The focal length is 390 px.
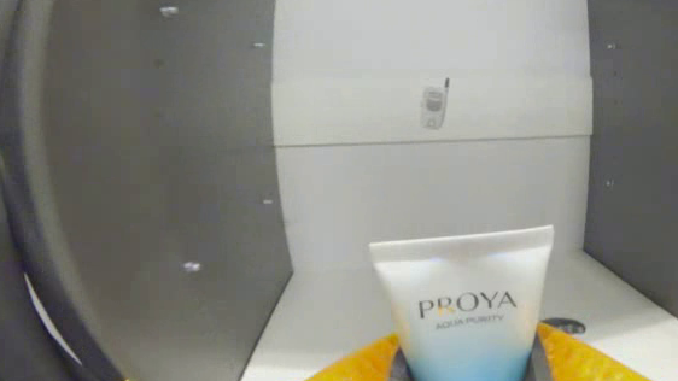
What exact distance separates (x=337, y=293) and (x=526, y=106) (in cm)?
26.7

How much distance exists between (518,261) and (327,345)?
8.19 inches

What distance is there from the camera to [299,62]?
33.9cm

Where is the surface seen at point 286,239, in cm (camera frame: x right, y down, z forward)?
(-5.4, 5.5, 38.3)

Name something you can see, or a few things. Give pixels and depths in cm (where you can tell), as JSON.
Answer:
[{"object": "white-to-blue soft plastic squeeze tube", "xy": [466, 346], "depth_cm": 10.8}, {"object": "grey-walled open cabinet", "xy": [180, 99]}]

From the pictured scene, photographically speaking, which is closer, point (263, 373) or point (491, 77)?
point (263, 373)

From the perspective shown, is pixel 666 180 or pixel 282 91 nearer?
pixel 666 180

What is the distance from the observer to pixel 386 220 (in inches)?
14.33

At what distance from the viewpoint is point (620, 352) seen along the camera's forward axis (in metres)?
0.18

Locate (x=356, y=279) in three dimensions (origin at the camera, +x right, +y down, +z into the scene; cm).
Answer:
(1.3, 9.6, 36.4)

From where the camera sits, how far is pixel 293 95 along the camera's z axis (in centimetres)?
34.6

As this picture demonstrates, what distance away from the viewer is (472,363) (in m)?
0.11

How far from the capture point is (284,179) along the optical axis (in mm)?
371

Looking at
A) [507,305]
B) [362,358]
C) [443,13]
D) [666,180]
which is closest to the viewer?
[507,305]

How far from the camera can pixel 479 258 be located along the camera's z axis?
4.04 inches

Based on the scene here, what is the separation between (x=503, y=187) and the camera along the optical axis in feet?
1.12

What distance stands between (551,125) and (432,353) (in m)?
0.30

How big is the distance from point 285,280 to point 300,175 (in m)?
0.12
